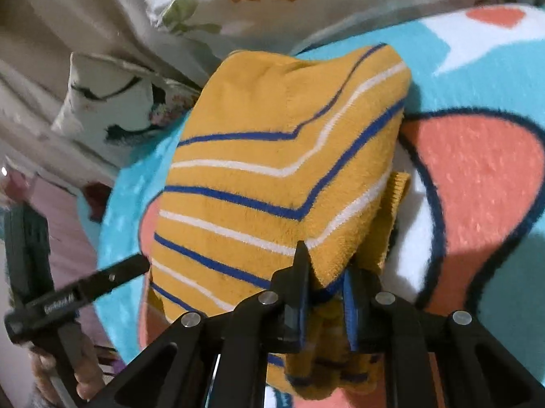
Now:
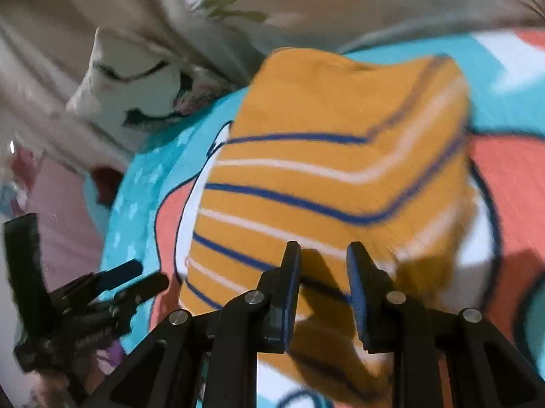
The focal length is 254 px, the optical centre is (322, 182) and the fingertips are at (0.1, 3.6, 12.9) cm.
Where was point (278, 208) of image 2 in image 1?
[217, 205]
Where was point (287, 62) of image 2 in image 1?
[234, 66]
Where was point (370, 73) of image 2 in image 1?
[306, 69]
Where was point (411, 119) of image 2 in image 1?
[333, 109]
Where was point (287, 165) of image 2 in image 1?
[223, 164]
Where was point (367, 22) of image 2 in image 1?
[313, 21]
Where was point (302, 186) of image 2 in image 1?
[236, 183]
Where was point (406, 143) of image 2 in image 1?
[325, 134]
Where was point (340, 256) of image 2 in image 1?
[272, 250]
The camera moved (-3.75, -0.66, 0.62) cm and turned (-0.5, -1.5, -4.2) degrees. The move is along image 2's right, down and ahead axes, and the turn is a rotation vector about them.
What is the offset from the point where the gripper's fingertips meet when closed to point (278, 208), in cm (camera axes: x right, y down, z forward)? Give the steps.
In image 1: (217, 205)
Lens distortion: too large to triangulate
Depth by eye ~ 14.7 cm
Right of the camera = (x - centre x) * depth / focal length = (278 - 322) * 14.7 / 254 = -2.5 cm
Down from the camera = (y - centre y) * depth / focal length = (208 - 182) * 14.7 / 254 = 1.5 cm
From the fingertips = (right, down, depth) - fingertips = (-2.5, 1.5, 14.7) - (0.1, 3.6, 12.9) = (-2.6, -2.1, 1.8) cm
Between the fingers? no
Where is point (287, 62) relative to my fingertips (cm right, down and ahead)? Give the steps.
In image 1: (234, 66)
Lens distortion: too large to triangulate
Depth by eye ~ 23.8 cm
Right of the camera ~ -3.6 cm
Down from the camera ~ -12.5 cm
From the fingertips = (right, down, depth) - fingertips = (-3.6, -12.5, 23.8) - (0.1, 3.6, 12.9) = (-3.7, -16.1, 10.9) cm
Between the fingers? no
